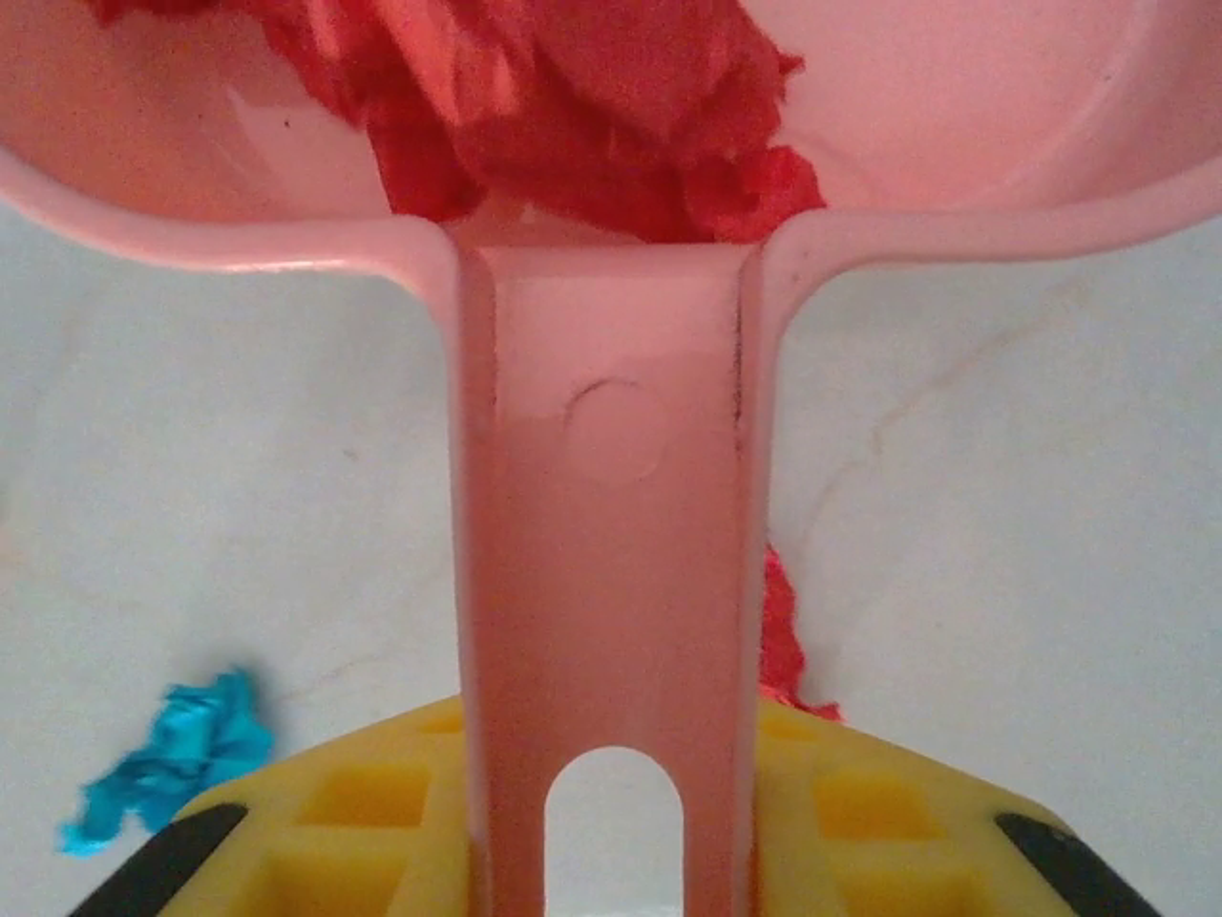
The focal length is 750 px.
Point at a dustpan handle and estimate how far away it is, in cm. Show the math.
Location: (613, 371)
Endpoints: (459, 584), (759, 581)
Span in the image = sqrt((759 - 459)^2 + (584 - 581)^2) = 300 px
Real span ≈ 2.4 cm
Distance from the camera = focal length * real span / span in the image = 750 * 2.4 / 300 = 6.0 cm
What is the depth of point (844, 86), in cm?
9.2
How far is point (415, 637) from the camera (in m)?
0.246
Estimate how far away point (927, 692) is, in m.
0.230
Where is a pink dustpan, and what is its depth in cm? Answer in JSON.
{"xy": [969, 128], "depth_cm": 9.1}
